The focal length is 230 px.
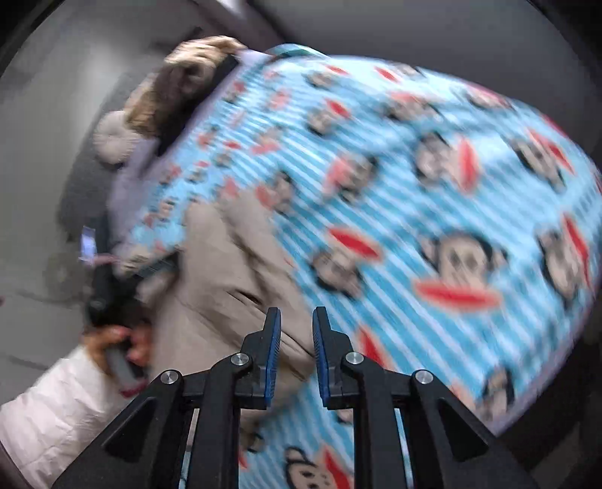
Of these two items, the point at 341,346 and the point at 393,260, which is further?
the point at 393,260

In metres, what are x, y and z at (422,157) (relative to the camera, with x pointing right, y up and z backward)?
(0.130, 0.102, -0.199)

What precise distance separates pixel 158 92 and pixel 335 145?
689 millimetres

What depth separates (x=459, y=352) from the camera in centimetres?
13.9

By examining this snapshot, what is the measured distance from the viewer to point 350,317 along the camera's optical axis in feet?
0.659

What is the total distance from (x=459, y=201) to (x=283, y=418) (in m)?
0.268

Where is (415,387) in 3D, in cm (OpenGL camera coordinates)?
(4.0, -4.5, -6.2)

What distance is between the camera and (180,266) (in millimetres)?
208

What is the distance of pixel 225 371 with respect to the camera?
0.230 ft

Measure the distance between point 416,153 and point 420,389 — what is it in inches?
8.93

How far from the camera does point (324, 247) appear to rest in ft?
0.772

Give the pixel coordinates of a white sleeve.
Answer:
(56,410)

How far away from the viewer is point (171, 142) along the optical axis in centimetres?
66.9

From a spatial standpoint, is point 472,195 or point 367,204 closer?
point 472,195

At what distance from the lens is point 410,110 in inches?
8.67

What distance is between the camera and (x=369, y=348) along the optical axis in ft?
0.598

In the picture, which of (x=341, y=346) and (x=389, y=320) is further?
(x=389, y=320)

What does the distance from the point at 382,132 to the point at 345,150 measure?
2.06 inches
